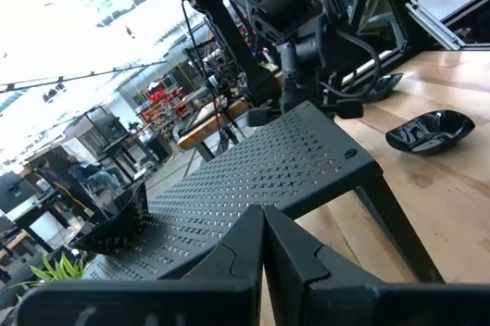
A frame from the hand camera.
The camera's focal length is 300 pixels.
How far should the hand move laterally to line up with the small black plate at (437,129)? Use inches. For the small black plate at (437,129): 9.3 in right.
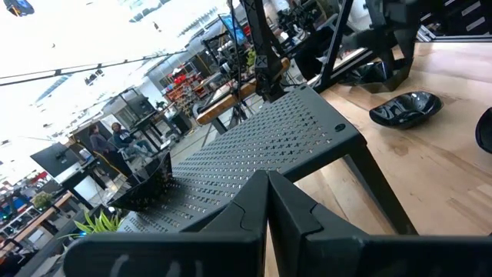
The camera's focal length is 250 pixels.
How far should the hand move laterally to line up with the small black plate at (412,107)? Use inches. For the small black plate at (412,107): 9.3 in right.
